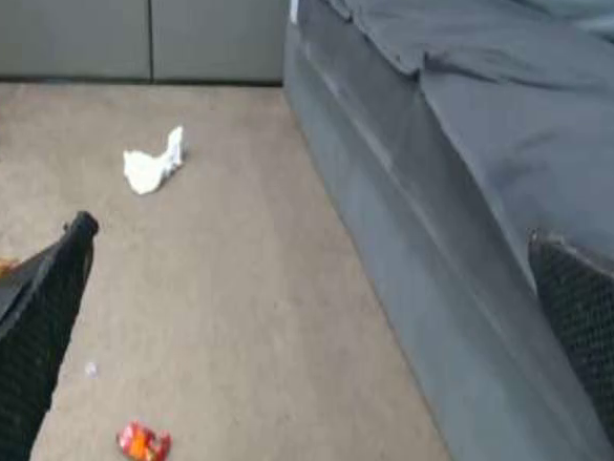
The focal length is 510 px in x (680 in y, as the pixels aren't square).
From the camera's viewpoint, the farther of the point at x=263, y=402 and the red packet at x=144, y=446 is the point at x=263, y=402.
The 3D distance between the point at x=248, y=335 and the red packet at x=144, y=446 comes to 21.0 cm.
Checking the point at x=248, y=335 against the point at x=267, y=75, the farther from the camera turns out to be the point at x=267, y=75.
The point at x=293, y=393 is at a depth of 64.4 cm.
